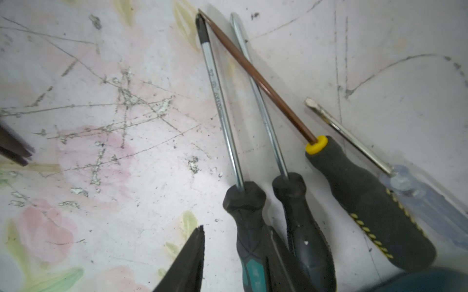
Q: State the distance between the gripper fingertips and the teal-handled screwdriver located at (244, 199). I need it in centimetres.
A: 2
